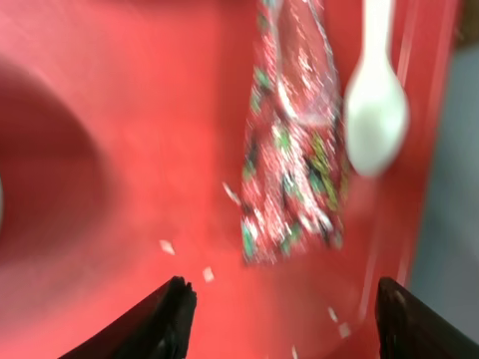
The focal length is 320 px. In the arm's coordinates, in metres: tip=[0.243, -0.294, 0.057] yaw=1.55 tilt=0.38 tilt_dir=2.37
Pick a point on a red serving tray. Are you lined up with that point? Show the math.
Red serving tray: pixel (108, 80)
Going straight down, the gripper lands at: (254, 239)
Gap right in the image ≈ -0.055 m
Gap up in the image ≈ 0.066 m
Image right, in the arm's axes = (cos(yaw), sin(yaw)) = (cos(1.55), sin(1.55)) = (0.021, 1.000)
Image up, in the arm's axes = (-sin(yaw), cos(yaw)) = (-1.000, 0.021)
Move = gap right × image right + gap up × image up = -0.055 × (0.021, 1.000) + 0.066 × (-1.000, 0.021) = (-0.067, -0.054) m
New position = tip + move = (0.243, -0.294) + (-0.067, -0.054) = (0.176, -0.348) m
Length of the move = √((-0.067)² + (-0.054)²) = 0.086 m
Lined up (within 0.02 m)? 0.086 ≥ 0.02, so no
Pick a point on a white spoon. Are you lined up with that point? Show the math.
White spoon: pixel (376, 109)
Going straight down, the gripper lands at: (254, 239)
Gap right in the image ≈ 0.060 m
Gap up in the image ≈ 0.056 m
Image right, in the arm's axes = (cos(yaw), sin(yaw)) = (cos(1.55), sin(1.55)) = (0.021, 1.000)
Image up, in the arm's axes = (-sin(yaw), cos(yaw)) = (-1.000, 0.021)
Move = gap right × image right + gap up × image up = 0.060 × (0.021, 1.000) + 0.056 × (-1.000, 0.021) = (-0.055, 0.061) m
New position = tip + move = (0.243, -0.294) + (-0.055, 0.061) = (0.188, -0.233) m
Length of the move = √((-0.055)² + 0.061²) = 0.082 m
Lined up (within 0.02 m)? 0.082 ≥ 0.02, so no
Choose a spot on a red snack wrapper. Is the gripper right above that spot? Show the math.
Red snack wrapper: pixel (296, 164)
Going straight down, the gripper lands at: (254, 239)
Gap right in the image ≈ 0.021 m
Gap up in the image ≈ 0.031 m
Image right, in the arm's axes = (cos(yaw), sin(yaw)) = (cos(1.55), sin(1.55)) = (0.021, 1.000)
Image up, in the arm's axes = (-sin(yaw), cos(yaw)) = (-1.000, 0.021)
Move = gap right × image right + gap up × image up = 0.021 × (0.021, 1.000) + 0.031 × (-1.000, 0.021) = (-0.031, 0.022) m
New position = tip + move = (0.243, -0.294) + (-0.031, 0.022) = (0.212, -0.272) m
Length of the move = √((-0.031)² + 0.022²) = 0.038 m
Lined up (within 0.02 m)? 0.038 ≥ 0.02, so no
